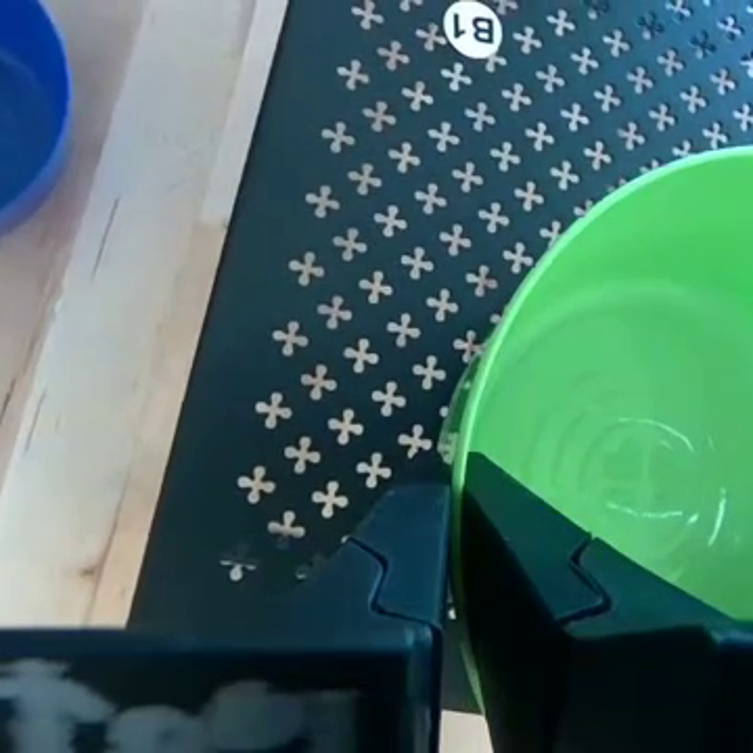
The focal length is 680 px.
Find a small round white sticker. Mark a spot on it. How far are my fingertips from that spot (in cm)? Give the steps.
Where the fingertips would meet: pixel (465, 490), depth ~ 10.9 cm
Small round white sticker: pixel (473, 30), depth ~ 16.6 cm
Ahead = object depth - fingertip depth = 16.6 - 10.9 = 5.7 cm
Right of the fingertips ~ 0.8 cm
Down from the fingertips ~ -10.2 cm
Distance = sqrt(ahead**2 + right**2 + down**2) = sqrt(5.7**2 + 0.8**2 + (-10.2)**2) = 11.7 cm
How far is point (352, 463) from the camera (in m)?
0.15
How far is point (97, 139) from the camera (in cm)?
29.1
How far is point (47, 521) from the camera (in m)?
0.27
